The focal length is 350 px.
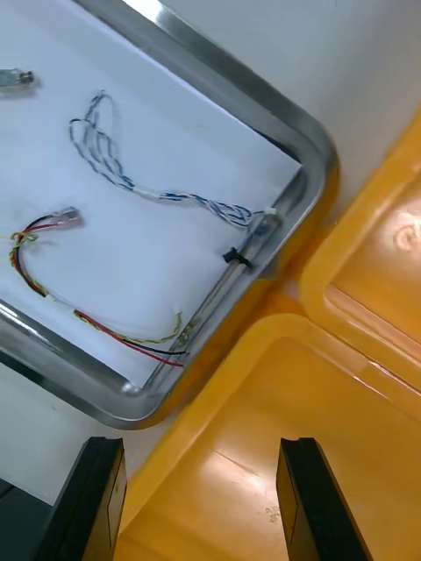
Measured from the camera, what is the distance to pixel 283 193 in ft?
0.776

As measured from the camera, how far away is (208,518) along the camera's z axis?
320 mm

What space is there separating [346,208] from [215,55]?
0.412ft

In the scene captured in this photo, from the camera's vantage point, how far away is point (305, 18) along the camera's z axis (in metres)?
0.213

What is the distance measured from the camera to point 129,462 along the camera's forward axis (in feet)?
1.018

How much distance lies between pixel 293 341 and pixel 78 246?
16.7 cm

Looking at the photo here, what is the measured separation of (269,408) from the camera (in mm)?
285

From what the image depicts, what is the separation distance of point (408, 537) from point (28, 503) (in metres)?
0.357

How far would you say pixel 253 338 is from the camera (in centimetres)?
20.0

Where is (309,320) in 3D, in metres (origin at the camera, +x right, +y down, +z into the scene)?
(0.060, 0.023, 0.196)

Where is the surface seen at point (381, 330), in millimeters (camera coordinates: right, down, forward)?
(130, 36, 251)

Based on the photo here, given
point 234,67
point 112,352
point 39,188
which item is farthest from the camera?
point 112,352

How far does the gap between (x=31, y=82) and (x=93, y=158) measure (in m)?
0.062

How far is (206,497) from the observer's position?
31.4 centimetres

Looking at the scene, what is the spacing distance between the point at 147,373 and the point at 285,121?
21.0cm

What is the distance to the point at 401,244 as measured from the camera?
245 mm

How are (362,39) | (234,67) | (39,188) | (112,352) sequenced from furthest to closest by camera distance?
(112,352), (39,188), (362,39), (234,67)

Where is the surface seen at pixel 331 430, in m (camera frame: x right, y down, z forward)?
(0.107, 0.126, 0.287)

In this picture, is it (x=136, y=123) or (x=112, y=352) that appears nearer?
(x=136, y=123)

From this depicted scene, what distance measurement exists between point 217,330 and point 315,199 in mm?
107

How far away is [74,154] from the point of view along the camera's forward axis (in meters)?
0.240

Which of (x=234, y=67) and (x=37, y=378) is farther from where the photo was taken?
(x=37, y=378)

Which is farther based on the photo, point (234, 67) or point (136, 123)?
point (136, 123)
